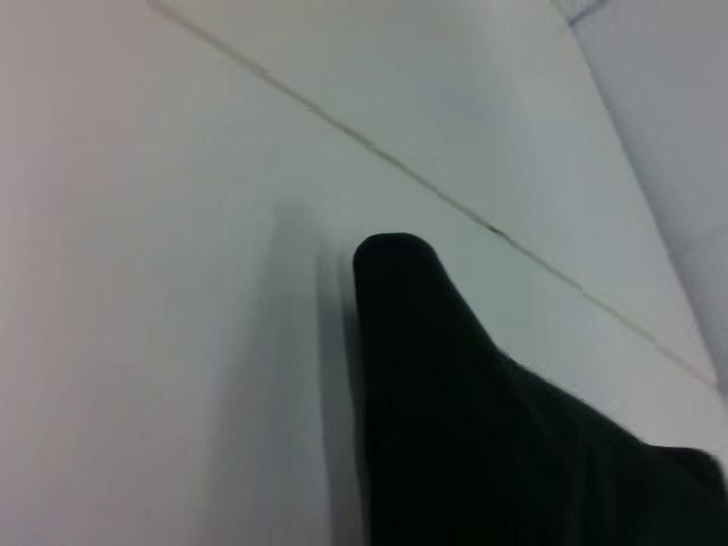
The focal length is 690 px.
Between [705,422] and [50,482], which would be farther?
[705,422]

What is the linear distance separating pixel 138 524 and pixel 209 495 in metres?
0.023

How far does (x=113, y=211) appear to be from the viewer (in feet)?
0.648

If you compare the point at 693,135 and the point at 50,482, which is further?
the point at 693,135

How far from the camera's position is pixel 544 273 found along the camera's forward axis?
0.450 metres

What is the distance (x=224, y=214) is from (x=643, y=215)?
25.08 inches

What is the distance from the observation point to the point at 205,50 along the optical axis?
0.270 meters

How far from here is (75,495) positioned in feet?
0.503

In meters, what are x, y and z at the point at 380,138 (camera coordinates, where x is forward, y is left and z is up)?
(0.354, -0.012, 0.071)

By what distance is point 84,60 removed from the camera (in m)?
0.217

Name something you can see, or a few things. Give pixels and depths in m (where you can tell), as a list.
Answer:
- table [148,340]: 0.186 m
- shirt [455,410]

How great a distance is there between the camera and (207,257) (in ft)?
0.715

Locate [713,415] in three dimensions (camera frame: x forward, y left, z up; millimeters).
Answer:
(630, -321, -125)

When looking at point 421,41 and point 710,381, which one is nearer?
point 421,41

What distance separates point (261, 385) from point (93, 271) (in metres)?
0.059

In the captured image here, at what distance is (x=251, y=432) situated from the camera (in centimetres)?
19.9

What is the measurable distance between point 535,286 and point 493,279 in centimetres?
5.8

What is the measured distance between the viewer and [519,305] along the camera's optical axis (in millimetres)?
395
